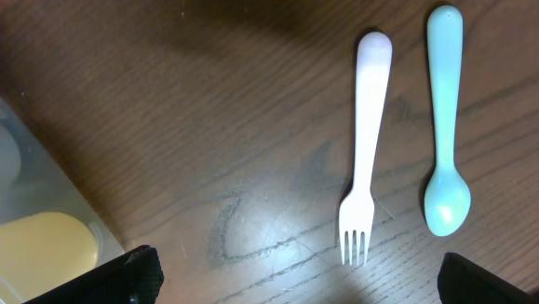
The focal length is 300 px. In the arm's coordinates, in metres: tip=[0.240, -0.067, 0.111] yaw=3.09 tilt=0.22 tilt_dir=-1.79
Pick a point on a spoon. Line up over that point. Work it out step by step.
Spoon: pixel (448, 197)
Where the gripper would land: (289, 176)
Offset right in the picture ~ 0.111 m
Offset up in the picture ~ -0.013 m
Picture right, in the arm's axes = (cos(yaw), sin(yaw)) = (cos(3.09), sin(3.09)) = (-0.999, 0.052)
Picture up, in the arm's axes = (-sin(yaw), cos(yaw)) = (-0.052, -0.999)
Move = offset right * picture right + offset up * picture up = 0.111 * (-0.999, 0.052) + (-0.013) * (-0.052, -0.999) = (-0.110, 0.019) m
New position = tip + move = (0.240, -0.067) + (-0.110, 0.019) = (0.130, -0.048) m
Length of the move = sqrt((-0.110)**2 + 0.019**2) = 0.112 m
Already lined up (within 0.02 m)? 0.112 >= 0.02, so no
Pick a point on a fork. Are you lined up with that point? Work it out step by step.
Fork: pixel (373, 61)
Where the gripper would land: (289, 176)
Offset right in the picture ~ 0.053 m
Offset up in the picture ~ 0.077 m
Picture right, in the arm's axes = (cos(yaw), sin(yaw)) = (cos(3.09), sin(3.09)) = (-0.999, 0.052)
Picture up, in the arm's axes = (-sin(yaw), cos(yaw)) = (-0.052, -0.999)
Move = offset right * picture right + offset up * picture up = 0.053 * (-0.999, 0.052) + 0.077 * (-0.052, -0.999) = (-0.057, -0.074) m
New position = tip + move = (0.240, -0.067) + (-0.057, -0.074) = (0.183, -0.141) m
Length of the move = sqrt((-0.057)**2 + (-0.074)**2) = 0.093 m
Lined up (within 0.02 m)? 0.093 >= 0.02, so no
